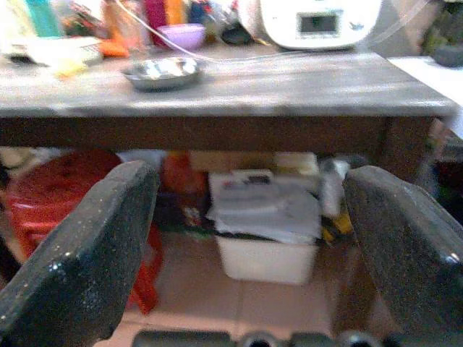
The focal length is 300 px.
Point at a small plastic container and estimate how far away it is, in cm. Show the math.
Location: (264, 260)
Edge pixels: (222, 257), (312, 265)
Apparent size = sqrt((312 - 222)^2 + (265 - 257)^2) = 90 px
Actual size: about 29.3 cm
Distance from the camera = focal length * actual size / apparent size = 300 * 29.3 / 90 = 97.7 cm
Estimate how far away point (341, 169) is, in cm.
103.7
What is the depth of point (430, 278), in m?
0.063
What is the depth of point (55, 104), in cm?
49.6
